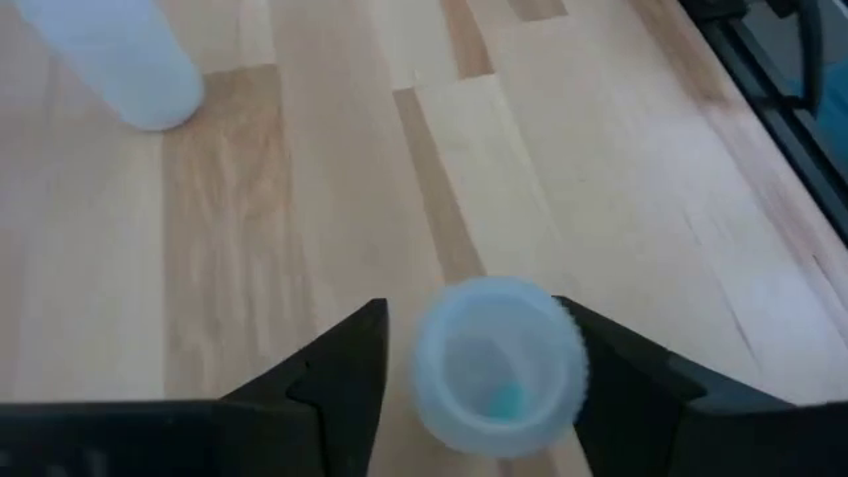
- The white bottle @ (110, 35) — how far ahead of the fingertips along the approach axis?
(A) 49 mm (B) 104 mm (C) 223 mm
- (A)
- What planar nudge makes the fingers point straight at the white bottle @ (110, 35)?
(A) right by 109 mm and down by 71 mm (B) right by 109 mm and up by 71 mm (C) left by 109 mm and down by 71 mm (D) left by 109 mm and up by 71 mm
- (D)
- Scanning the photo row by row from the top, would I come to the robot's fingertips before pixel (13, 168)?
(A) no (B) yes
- (A)
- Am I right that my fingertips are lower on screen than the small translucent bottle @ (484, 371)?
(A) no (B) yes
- (A)
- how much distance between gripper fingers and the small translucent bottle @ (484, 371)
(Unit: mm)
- 23 mm
